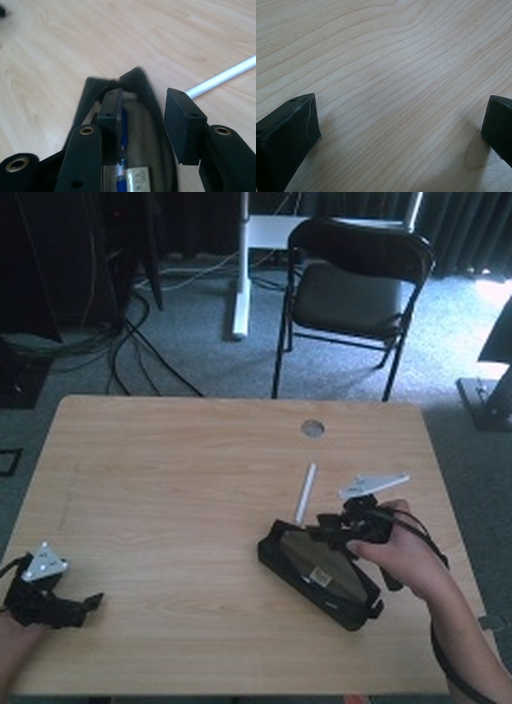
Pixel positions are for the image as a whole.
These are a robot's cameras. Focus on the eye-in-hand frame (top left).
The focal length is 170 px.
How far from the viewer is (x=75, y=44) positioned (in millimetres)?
299

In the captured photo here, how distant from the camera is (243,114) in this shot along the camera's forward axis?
0.657ft

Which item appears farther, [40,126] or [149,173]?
[40,126]

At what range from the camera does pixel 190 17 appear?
0.285m

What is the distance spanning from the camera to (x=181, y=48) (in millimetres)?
259

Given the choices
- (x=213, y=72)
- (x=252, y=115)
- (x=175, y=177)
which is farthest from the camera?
(x=213, y=72)

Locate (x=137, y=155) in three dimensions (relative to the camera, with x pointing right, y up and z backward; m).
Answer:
(0.011, -0.067, -0.194)

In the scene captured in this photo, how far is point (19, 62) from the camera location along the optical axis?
11.87 inches

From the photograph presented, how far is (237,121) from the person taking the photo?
19.8 centimetres

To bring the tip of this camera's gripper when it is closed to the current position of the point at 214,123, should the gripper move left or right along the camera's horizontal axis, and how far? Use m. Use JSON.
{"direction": "right", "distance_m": 0.092}

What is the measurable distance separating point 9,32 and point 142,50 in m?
0.281

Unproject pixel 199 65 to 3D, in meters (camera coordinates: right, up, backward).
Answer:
(0.099, 0.041, -0.240)

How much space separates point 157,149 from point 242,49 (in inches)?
7.25

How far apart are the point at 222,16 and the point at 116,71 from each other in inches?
7.56

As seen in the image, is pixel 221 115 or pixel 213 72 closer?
pixel 221 115

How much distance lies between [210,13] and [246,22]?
0.177ft

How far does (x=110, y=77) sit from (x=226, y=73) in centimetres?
15.3

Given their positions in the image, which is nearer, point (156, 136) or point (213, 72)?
point (156, 136)

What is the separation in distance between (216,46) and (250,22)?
0.069 meters

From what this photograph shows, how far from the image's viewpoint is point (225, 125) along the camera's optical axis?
0.650ft

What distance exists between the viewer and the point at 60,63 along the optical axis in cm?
28.4

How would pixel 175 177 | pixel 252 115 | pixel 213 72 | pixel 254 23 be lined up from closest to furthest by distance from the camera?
1. pixel 175 177
2. pixel 252 115
3. pixel 213 72
4. pixel 254 23

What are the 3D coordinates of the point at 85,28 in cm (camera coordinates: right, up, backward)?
(-7.6, 12.3, -31.5)

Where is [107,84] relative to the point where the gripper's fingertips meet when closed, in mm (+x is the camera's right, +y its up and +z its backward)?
(-29, 18, -64)

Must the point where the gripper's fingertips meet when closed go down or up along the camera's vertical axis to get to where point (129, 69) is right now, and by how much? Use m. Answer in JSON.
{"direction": "up", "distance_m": 0.045}

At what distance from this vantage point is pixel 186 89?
22.6 cm

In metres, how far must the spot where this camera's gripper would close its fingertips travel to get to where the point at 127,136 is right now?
0.105
